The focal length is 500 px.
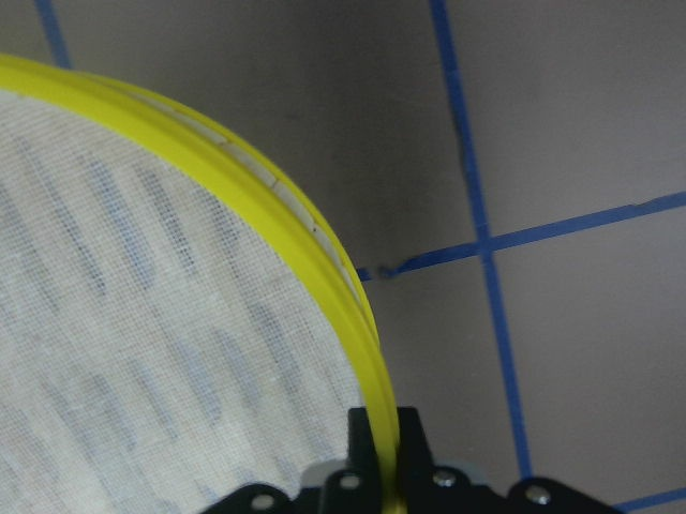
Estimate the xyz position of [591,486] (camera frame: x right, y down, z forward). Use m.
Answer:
(0.192, 0.185, 0.391)

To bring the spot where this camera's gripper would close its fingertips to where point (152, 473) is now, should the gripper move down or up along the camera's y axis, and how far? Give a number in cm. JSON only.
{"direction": "down", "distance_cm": 2.7}

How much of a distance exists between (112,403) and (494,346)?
10.31 inches

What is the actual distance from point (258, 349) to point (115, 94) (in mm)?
101

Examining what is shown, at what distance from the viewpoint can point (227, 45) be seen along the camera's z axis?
1.015 feet

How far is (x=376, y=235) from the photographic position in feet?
1.115

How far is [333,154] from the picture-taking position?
32.7 centimetres

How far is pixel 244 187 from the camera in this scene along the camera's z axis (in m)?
0.109

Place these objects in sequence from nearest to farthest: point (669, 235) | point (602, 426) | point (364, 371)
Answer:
point (364, 371) < point (669, 235) < point (602, 426)

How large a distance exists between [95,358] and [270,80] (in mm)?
203

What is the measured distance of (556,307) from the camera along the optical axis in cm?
35.7

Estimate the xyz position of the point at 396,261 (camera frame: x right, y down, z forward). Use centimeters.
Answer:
(3.2, 0.6, 34.5)

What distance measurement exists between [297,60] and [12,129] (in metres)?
0.197

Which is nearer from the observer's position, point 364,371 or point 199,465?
point 364,371

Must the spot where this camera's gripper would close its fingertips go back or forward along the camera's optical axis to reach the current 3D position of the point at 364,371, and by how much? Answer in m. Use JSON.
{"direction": "back", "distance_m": 0.038}

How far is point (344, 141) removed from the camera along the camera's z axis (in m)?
0.326

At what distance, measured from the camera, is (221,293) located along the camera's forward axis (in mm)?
173

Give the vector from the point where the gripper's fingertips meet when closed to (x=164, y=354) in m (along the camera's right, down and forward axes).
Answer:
(-0.079, -0.022, 0.024)

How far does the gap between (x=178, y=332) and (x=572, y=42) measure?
0.299 meters

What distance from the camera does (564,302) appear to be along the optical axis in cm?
35.7

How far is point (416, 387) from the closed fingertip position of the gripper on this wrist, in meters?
0.213

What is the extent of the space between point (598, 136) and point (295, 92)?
0.670 feet

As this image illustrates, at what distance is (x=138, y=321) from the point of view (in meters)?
0.180

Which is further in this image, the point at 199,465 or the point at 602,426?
the point at 602,426

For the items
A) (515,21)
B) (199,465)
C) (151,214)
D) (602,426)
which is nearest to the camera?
(151,214)

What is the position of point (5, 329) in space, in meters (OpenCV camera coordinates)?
(-0.128, 0.028, 0.183)

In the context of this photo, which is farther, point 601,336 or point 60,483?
point 601,336
